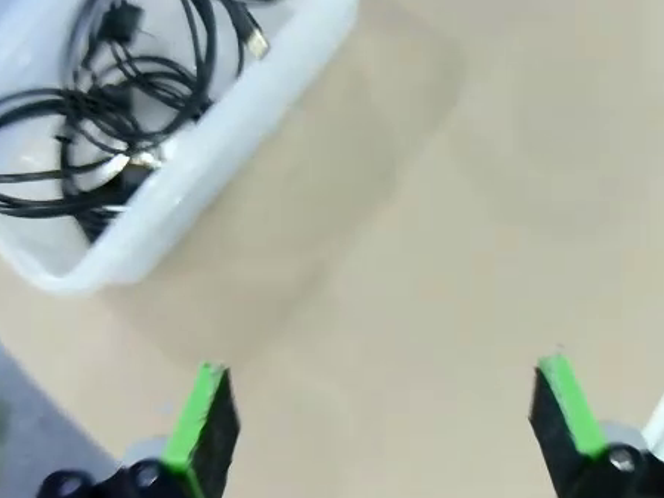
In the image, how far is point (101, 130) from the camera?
1.390 ft

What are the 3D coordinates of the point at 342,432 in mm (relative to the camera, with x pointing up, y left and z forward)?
(-134, -6, 377)

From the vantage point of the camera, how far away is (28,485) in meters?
1.27

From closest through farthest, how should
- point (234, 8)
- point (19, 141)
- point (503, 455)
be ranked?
point (234, 8), point (503, 455), point (19, 141)

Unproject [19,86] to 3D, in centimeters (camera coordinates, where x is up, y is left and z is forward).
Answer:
(12.9, 25.8, 37.4)

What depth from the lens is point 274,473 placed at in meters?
0.38

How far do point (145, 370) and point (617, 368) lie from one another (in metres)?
0.37

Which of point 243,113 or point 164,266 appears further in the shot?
point 164,266

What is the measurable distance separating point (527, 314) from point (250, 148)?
0.24 meters

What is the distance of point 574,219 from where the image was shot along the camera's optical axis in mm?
387

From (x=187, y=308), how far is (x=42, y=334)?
0.14m

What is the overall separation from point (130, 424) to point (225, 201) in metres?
0.19

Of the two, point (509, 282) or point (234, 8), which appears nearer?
point (234, 8)

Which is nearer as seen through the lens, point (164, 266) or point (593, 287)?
point (593, 287)

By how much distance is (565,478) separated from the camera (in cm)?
10.3

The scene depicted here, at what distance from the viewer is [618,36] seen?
1.344 feet

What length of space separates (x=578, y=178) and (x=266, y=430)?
31.1 centimetres

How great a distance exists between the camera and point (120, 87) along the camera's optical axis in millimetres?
403

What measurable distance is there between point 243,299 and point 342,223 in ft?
0.31

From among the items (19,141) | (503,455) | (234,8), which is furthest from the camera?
(19,141)

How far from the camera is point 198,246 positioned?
41.1 centimetres

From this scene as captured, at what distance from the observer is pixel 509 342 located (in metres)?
0.38

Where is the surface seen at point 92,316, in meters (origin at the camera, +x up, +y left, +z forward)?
(-0.056, 0.197, 0.409)
